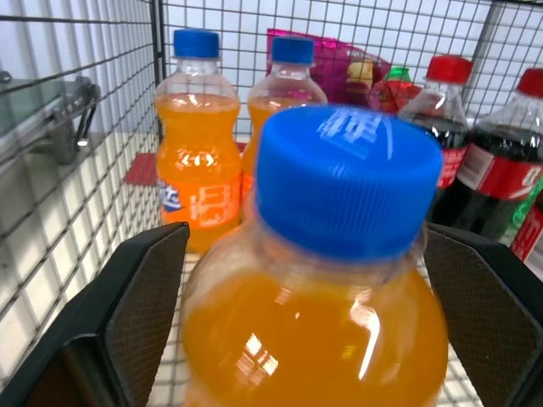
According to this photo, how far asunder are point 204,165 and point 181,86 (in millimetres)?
55

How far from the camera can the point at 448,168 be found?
0.267m

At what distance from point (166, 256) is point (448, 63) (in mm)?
265

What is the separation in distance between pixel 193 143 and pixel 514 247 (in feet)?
0.795

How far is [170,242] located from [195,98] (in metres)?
0.159

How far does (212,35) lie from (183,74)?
31 mm

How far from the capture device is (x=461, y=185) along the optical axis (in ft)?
0.924

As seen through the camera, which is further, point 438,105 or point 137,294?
point 438,105

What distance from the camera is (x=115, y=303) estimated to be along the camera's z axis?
0.197ft

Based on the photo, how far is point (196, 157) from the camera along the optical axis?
0.235m

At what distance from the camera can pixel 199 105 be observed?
222 millimetres

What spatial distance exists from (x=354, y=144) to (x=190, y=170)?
18.8 cm

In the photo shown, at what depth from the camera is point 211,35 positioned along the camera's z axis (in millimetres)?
215

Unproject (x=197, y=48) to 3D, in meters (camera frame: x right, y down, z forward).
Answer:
(-0.047, -0.100, 0.213)

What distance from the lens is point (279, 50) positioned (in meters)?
0.230

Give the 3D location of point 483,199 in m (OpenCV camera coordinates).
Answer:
(0.176, -0.004, 0.277)

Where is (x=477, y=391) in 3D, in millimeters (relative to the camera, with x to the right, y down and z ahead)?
(46, 41, 73)

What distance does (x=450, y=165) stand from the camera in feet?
0.870

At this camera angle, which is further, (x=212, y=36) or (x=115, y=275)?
(x=212, y=36)

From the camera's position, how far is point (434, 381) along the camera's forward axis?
0.240 feet

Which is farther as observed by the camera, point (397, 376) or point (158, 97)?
point (158, 97)
